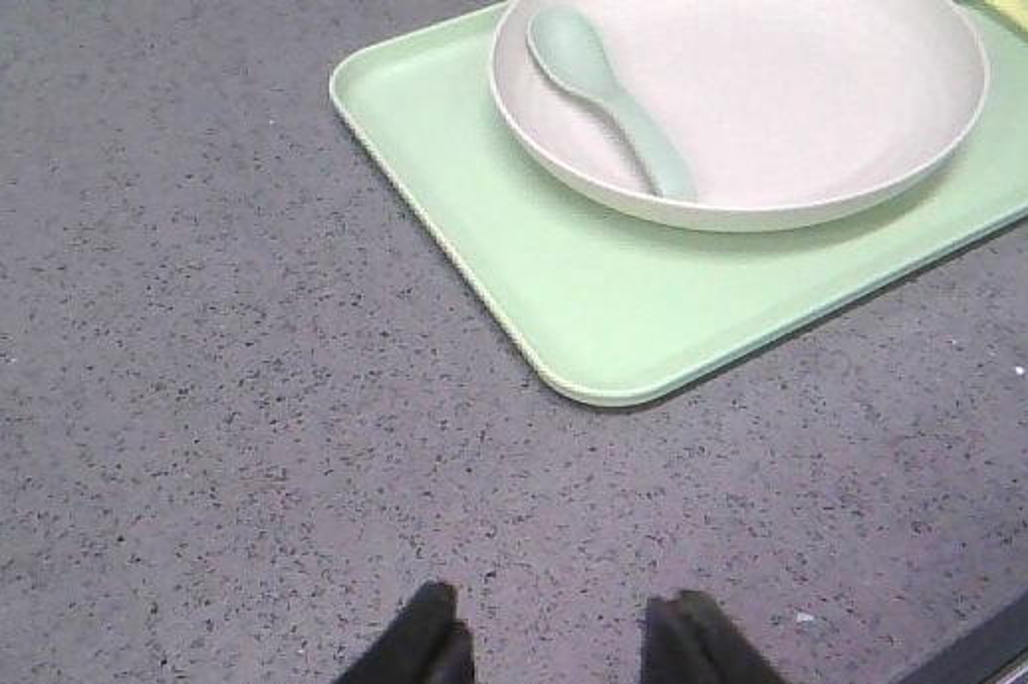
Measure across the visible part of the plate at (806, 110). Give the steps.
Real span ≈ 20.2 cm
Edge pixels: (503, 115), (979, 115)
Apparent span = 979 − 503 = 476 px
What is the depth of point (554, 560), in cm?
32.2
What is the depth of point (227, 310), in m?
0.399
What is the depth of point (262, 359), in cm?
38.1
